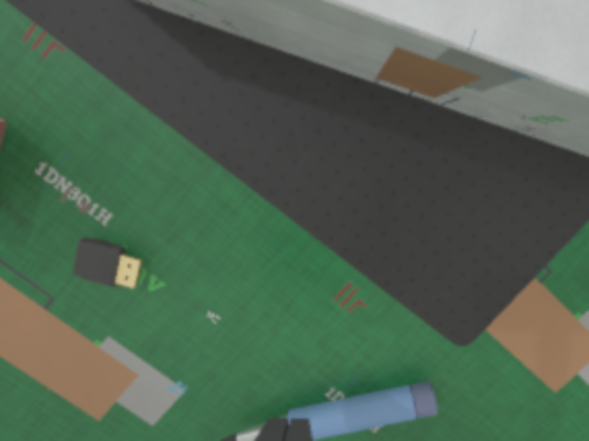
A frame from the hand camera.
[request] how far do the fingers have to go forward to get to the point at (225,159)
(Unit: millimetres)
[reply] That'd be 61 millimetres.
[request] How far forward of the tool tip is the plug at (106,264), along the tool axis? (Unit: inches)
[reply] Still 2.1 inches.
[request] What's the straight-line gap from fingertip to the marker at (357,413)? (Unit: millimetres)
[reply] I estimate 66 millimetres.
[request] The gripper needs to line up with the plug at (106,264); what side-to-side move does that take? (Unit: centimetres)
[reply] Best guess: 9.0 centimetres left.
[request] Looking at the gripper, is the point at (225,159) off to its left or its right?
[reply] I'm going with left.
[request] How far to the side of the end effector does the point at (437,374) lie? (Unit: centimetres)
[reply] Probably 6.8 centimetres right.
